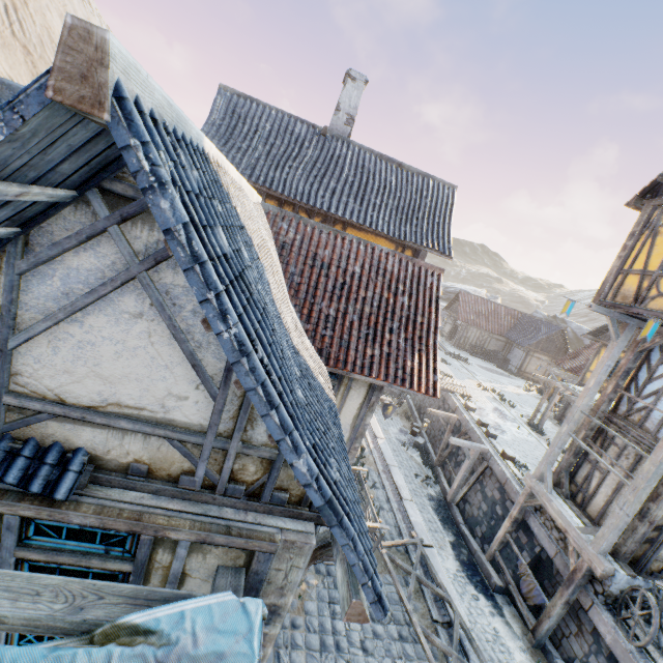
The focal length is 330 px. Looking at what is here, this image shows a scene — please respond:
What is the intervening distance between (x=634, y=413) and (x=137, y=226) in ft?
42.3

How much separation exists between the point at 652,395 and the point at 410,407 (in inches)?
619

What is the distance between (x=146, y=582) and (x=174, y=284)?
269 centimetres

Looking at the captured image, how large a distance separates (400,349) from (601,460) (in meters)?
6.55

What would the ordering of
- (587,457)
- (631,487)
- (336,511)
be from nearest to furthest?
(336,511) < (631,487) < (587,457)

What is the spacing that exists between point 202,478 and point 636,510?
10356 mm

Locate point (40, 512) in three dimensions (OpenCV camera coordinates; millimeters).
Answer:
(-2258, 1405, 2576)

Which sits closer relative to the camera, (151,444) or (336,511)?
(336,511)

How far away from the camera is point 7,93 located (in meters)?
3.76

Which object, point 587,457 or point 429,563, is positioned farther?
point 587,457

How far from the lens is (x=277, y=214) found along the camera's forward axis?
8.77 m

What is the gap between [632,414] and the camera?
9.66 metres

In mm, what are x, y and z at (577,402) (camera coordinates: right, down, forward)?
(7764, 2239, 10461)

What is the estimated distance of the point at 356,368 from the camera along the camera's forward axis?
7797 millimetres

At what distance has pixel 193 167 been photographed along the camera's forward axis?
224 centimetres

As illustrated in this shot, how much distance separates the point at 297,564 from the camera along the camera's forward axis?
10.2 feet

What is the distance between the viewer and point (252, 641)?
2.42m

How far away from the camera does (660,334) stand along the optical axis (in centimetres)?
928

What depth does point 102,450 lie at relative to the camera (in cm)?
282

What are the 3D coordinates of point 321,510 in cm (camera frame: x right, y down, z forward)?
(-7, 124, 231)

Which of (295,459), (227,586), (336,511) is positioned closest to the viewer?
(295,459)

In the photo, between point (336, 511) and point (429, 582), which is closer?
point (336, 511)

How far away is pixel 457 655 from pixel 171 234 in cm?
796
